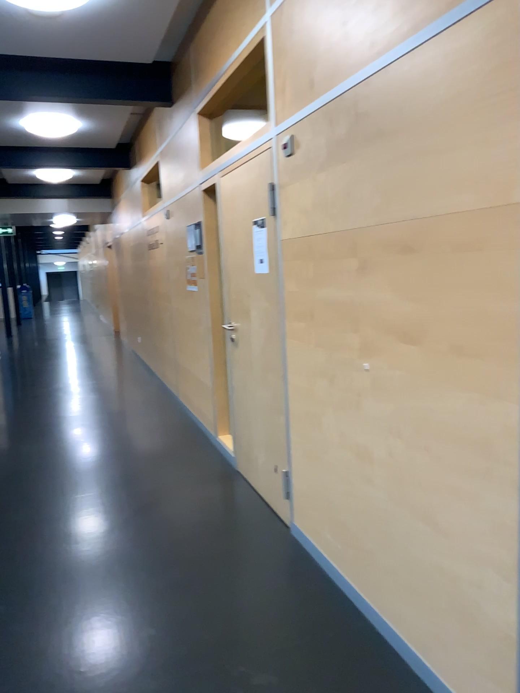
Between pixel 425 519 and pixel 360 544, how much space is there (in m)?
0.54

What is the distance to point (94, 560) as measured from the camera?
2879 millimetres

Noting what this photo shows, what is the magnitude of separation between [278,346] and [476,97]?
68.1 inches

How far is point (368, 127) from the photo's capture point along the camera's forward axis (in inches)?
78.0

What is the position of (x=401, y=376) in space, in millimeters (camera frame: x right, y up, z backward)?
(477, -126, -1934)

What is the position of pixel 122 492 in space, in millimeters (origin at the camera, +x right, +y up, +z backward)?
(-882, -991, -3707)

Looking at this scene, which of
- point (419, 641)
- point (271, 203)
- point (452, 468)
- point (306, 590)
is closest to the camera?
point (452, 468)

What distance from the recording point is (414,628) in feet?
6.57

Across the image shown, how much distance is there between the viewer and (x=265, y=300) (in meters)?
3.13

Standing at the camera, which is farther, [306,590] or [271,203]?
[271,203]

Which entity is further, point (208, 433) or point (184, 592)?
point (208, 433)

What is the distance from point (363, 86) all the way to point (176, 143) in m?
3.02

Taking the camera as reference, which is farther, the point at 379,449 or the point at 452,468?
the point at 379,449

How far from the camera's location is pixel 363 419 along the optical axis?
7.25 ft

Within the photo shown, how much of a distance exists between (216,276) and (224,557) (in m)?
1.96

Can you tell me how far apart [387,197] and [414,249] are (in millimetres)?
230

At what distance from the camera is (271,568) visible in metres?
2.72

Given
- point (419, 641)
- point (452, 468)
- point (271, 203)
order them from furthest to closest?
point (271, 203) > point (419, 641) > point (452, 468)

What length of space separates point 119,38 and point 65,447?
121 inches

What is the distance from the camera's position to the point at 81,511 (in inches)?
136

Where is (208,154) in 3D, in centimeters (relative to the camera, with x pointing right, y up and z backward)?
(-38, 139, -432)

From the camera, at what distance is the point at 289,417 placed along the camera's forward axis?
2.95 m

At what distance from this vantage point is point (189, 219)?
467 centimetres
